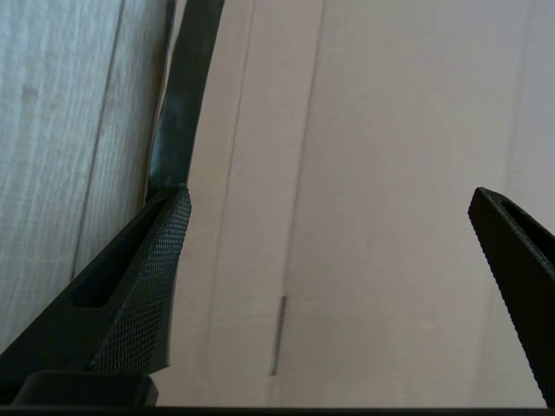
Going straight from the surface at (x=202, y=23) to the tape strip near (x=190, y=87) covers 2.6 centimetres.
Looking through the camera, the surface at (x=67, y=171) is about 13.0 centimetres away.
The tape strip near (x=190, y=87) appears at a camera distance of 14.9 centimetres.
The Euclidean distance from the surface at (x=67, y=171) to the surface at (x=60, y=101) measures 2.3 centimetres.
In this image, the depth of the surface at (x=103, y=140) is roughly 13.7 centimetres.
